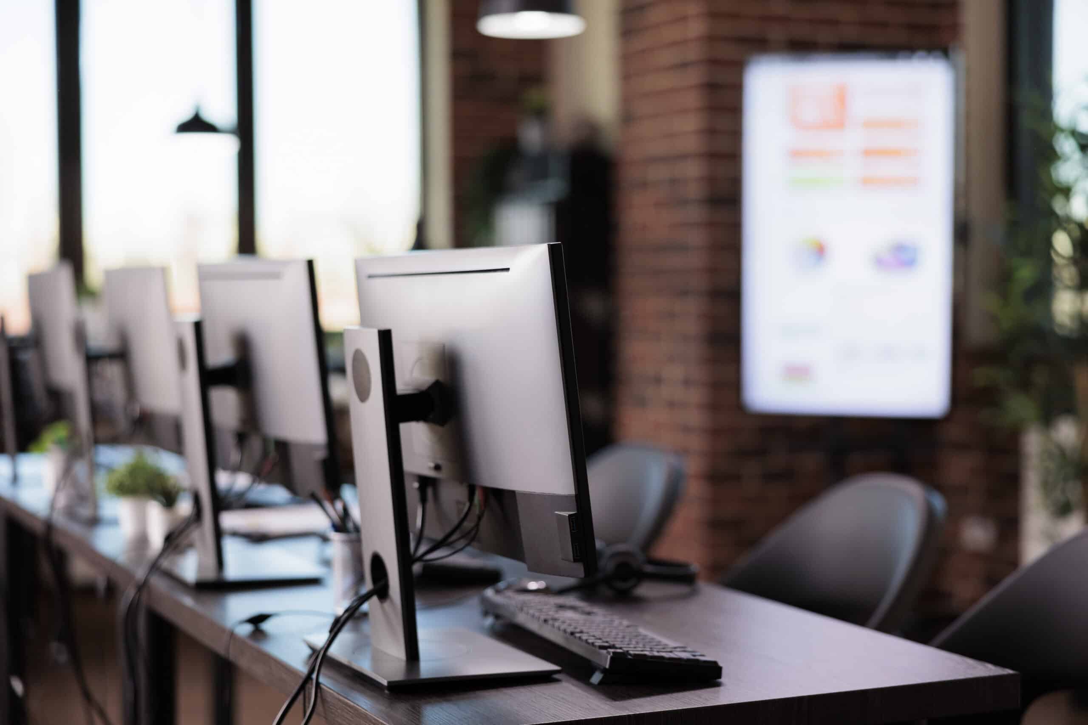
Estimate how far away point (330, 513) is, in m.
2.131
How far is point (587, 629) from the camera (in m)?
1.707
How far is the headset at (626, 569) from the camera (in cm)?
220.5
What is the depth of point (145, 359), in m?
2.725
